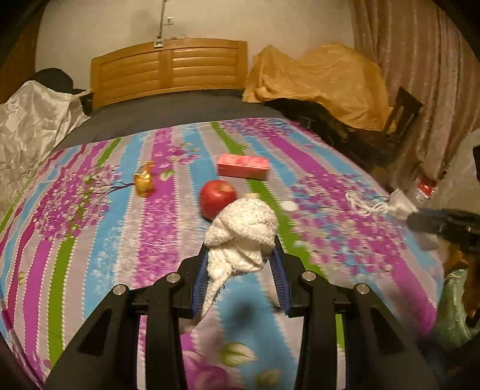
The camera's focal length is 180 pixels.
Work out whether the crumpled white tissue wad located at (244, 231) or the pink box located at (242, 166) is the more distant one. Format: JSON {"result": "pink box"}
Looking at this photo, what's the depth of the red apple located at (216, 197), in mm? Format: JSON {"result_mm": 341}
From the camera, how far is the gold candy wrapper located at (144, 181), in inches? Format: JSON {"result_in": 15.6}
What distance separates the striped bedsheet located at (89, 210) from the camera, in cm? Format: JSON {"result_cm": 33.9}
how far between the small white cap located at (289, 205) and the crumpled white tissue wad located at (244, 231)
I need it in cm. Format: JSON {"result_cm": 32.1}
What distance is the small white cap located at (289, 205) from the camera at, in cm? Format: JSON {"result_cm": 39.9}
